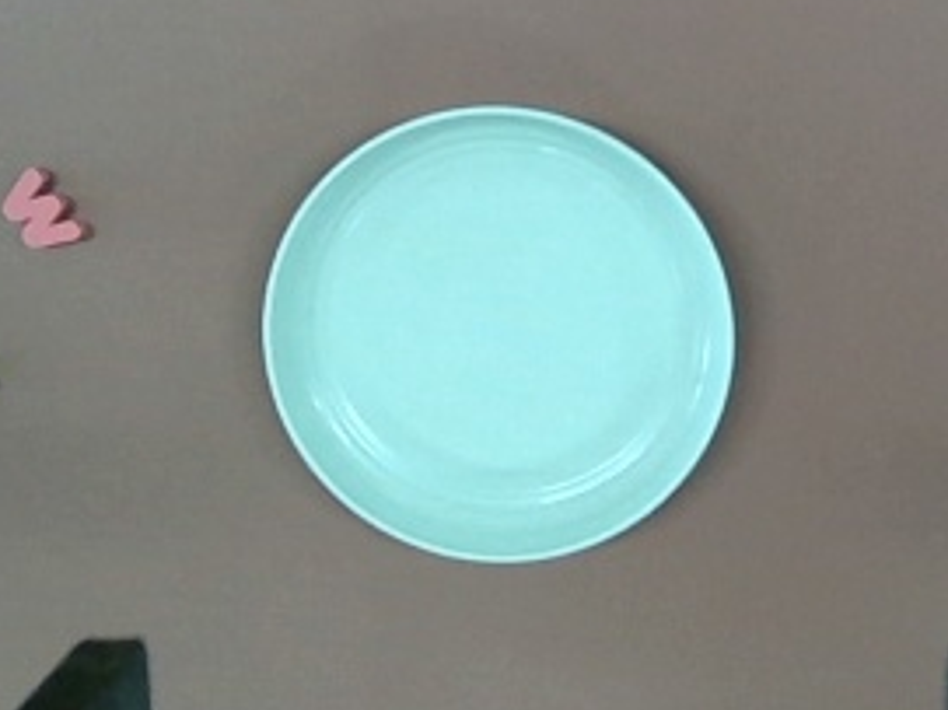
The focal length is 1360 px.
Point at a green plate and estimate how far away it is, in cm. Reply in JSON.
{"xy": [494, 337], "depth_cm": 59.1}
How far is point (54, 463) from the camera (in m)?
0.61
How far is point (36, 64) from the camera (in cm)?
57.9
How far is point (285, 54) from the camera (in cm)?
57.6
